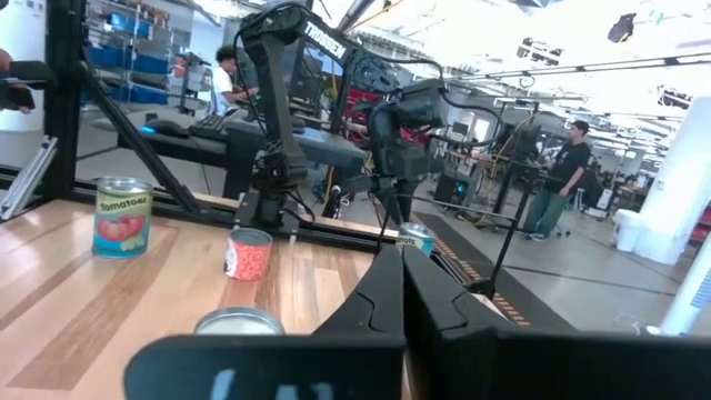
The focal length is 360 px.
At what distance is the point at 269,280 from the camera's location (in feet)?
1.812

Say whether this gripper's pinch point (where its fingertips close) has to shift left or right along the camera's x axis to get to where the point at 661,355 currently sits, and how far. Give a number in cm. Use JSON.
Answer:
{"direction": "right", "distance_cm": 1.9}

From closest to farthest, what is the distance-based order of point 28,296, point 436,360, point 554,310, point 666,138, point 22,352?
point 436,360, point 22,352, point 28,296, point 554,310, point 666,138

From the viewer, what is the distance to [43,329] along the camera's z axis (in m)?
0.352

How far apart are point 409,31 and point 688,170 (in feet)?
12.171

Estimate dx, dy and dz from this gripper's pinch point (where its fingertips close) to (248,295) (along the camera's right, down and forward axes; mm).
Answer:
(-167, 112, 393)

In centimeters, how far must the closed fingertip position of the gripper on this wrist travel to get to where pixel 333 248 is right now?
63.1

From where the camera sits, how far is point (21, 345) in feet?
1.079

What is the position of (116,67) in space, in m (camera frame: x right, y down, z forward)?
(-2.737, -1.506, 3.997)

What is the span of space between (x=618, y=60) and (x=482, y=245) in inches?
109.69

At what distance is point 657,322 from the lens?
9.912 ft

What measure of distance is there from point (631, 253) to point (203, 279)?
5714 mm

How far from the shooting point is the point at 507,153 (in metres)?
4.452

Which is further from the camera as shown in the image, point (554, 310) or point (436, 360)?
point (554, 310)

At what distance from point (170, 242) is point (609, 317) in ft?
11.224

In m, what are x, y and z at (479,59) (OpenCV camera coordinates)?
(1.524, -1.823, 4.601)

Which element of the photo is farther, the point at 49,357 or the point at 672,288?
the point at 672,288

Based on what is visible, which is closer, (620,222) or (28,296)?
(28,296)

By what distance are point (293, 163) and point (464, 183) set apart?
427.0cm

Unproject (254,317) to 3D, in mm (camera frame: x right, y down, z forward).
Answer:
(-87, 96, 298)

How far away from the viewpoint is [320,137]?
50.91 inches

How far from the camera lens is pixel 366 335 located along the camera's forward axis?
0.058m

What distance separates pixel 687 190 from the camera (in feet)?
13.806

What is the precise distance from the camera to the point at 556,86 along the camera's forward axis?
4.589 meters

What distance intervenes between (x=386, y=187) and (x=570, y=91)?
496.1 centimetres

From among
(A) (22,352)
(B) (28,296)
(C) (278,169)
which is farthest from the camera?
(C) (278,169)

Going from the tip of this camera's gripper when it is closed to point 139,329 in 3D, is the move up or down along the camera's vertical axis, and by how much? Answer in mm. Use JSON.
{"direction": "down", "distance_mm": 119}
